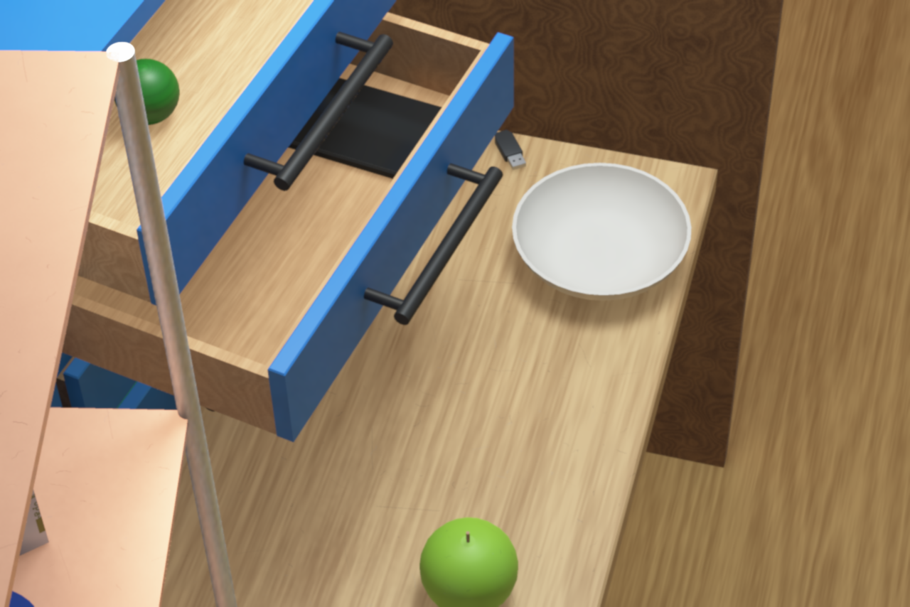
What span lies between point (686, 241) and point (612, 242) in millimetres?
69

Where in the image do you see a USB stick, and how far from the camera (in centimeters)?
(510, 149), 177.4 centimeters

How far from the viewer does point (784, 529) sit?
2485mm

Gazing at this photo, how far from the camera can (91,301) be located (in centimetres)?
135.1

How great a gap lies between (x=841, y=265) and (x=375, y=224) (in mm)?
1477

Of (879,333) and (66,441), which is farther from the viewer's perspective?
(879,333)

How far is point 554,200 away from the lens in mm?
1722

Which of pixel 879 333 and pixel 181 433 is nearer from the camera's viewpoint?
pixel 181 433

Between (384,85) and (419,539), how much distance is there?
32.7cm

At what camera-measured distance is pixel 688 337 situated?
238.2cm

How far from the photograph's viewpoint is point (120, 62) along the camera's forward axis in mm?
1030

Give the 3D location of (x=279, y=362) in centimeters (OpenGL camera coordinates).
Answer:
(-10.6, -3.6, -130.0)

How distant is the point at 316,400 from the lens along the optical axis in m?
1.359

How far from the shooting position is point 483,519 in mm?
1483

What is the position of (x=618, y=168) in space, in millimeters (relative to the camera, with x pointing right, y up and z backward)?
(131, 108, -1721)

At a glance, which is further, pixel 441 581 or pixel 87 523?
pixel 441 581

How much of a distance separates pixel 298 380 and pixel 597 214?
47.5 cm

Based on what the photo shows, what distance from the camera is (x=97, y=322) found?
135.2 centimetres
